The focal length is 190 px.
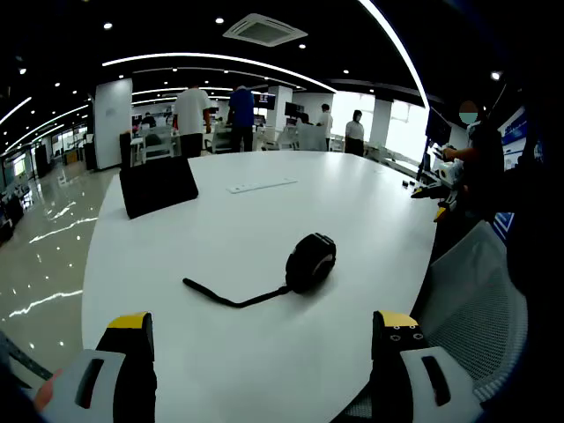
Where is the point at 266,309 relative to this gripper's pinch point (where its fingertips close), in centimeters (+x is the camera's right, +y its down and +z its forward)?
(-1.1, 6.6, 14.0)

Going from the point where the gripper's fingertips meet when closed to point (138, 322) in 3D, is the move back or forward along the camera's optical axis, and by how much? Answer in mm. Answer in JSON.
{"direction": "back", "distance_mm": 42}

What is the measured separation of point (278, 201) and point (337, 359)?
0.457 metres

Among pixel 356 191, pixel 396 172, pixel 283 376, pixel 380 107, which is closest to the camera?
pixel 283 376

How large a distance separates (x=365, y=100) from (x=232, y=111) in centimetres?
476.3

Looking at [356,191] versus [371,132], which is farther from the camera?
[371,132]

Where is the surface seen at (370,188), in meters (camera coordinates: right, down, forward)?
(0.491, -0.181, 0.832)

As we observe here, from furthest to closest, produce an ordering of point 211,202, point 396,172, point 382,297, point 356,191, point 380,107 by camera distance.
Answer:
1. point 380,107
2. point 396,172
3. point 356,191
4. point 211,202
5. point 382,297

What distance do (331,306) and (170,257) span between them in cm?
30.2

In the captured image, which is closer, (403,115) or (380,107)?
(403,115)

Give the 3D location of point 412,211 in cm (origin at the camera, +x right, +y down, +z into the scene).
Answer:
(60.8, -5.4, 64.3)

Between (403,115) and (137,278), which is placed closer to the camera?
(137,278)

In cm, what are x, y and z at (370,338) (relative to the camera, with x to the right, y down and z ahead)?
(14.6, 16.9, 21.2)

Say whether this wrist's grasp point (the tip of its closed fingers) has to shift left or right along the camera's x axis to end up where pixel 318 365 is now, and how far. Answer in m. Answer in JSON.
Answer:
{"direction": "right", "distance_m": 0.056}

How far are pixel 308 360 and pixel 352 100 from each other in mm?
7211

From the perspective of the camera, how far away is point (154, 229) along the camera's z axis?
388 millimetres

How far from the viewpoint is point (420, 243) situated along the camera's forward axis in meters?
0.434

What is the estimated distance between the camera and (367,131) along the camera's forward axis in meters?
5.045

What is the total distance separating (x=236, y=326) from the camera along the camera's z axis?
22.7 centimetres

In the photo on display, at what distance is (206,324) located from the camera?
0.728ft

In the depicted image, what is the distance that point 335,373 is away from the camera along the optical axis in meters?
0.172

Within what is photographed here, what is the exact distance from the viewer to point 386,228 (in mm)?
488

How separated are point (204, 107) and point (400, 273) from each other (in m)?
2.987

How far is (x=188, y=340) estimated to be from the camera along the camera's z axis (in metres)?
0.196

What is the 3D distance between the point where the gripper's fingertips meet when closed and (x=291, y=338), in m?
0.141

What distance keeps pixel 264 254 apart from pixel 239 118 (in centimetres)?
318.4

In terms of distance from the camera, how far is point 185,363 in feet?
0.546
